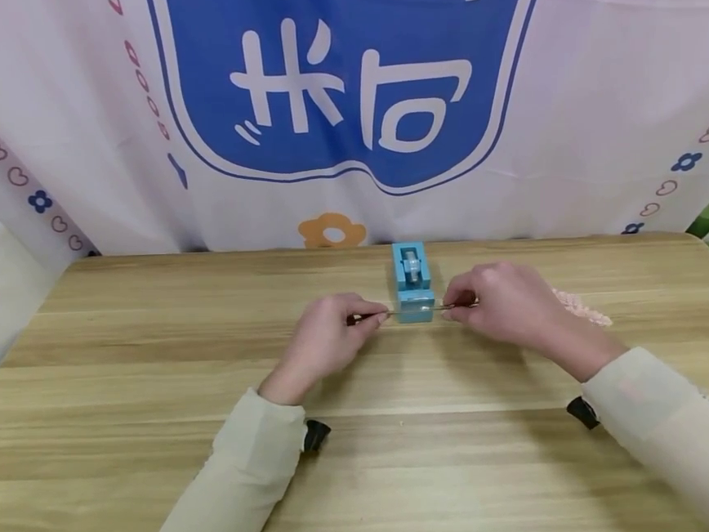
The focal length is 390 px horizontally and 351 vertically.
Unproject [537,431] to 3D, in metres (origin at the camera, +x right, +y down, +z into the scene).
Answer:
(0.197, 0.198, 0.415)

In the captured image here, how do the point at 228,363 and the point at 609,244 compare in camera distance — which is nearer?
the point at 228,363

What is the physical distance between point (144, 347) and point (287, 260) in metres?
0.23

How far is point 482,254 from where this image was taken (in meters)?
0.61

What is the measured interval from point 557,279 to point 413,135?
32.2 centimetres

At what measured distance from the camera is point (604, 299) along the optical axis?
1.775 ft

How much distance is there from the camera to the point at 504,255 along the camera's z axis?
60.9 cm

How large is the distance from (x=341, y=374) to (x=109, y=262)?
43.4 centimetres

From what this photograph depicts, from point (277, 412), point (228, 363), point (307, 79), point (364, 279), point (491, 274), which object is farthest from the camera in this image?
point (364, 279)

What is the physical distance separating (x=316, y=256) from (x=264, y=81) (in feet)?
0.94

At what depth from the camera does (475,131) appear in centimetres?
48.5

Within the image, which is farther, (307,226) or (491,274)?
(307,226)

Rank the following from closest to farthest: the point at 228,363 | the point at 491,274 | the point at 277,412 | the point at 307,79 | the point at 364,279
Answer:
the point at 277,412 → the point at 491,274 → the point at 307,79 → the point at 228,363 → the point at 364,279

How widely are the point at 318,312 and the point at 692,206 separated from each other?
59.4cm

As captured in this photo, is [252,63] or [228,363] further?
[228,363]

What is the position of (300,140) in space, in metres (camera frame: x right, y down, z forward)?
(-0.064, -0.166, 0.472)

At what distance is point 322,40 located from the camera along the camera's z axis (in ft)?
1.32

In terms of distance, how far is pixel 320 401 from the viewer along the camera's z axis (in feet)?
1.49

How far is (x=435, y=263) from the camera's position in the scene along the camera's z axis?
603 millimetres

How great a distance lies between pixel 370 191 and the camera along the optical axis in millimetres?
549

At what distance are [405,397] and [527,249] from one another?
33.6 cm

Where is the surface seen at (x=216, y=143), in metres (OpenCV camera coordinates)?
(-0.163, -0.161, 0.472)

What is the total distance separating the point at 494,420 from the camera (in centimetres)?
42.6
